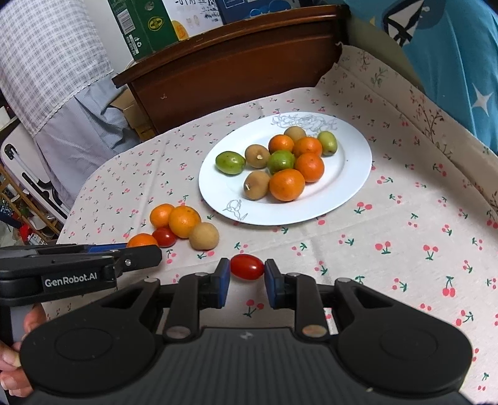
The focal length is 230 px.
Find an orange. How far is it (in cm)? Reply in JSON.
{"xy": [286, 183], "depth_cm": 20.7}
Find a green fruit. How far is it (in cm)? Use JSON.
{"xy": [229, 162], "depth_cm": 26.3}
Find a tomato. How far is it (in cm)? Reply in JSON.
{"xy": [244, 266], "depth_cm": 14.4}
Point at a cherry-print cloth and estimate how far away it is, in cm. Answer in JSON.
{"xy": [417, 235], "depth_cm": 15.6}
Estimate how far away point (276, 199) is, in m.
0.229
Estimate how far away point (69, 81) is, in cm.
44.7
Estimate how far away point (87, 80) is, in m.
0.497
